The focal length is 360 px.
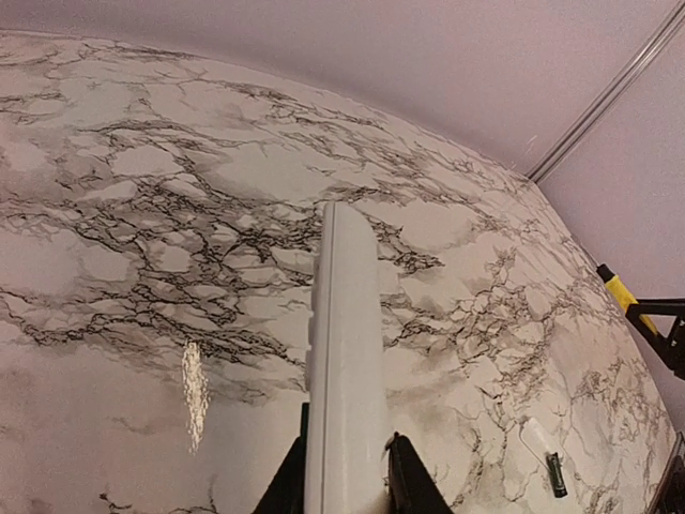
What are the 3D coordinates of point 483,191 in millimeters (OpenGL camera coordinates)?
(223, 122, -567)

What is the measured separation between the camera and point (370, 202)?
1.201 ft

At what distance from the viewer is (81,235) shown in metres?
0.185

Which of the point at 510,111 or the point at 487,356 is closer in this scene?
the point at 487,356

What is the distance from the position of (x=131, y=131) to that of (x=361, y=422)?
0.304m

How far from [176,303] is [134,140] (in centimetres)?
15.9

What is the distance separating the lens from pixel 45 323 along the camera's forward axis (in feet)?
0.473

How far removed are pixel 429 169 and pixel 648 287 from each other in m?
0.575

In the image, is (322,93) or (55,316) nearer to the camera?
(55,316)

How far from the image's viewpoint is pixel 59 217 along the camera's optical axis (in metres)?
0.181

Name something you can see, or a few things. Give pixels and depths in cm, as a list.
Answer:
- white remote control (345,321): 8.9 cm

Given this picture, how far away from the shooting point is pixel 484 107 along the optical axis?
2.131 ft

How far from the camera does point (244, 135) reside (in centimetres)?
33.1

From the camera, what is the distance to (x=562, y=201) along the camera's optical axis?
80.2cm

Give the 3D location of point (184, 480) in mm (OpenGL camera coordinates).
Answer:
(-79, -103, -140)

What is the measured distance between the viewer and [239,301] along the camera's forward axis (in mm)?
220

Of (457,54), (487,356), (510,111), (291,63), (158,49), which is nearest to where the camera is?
(487,356)

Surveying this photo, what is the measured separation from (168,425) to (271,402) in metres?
0.059
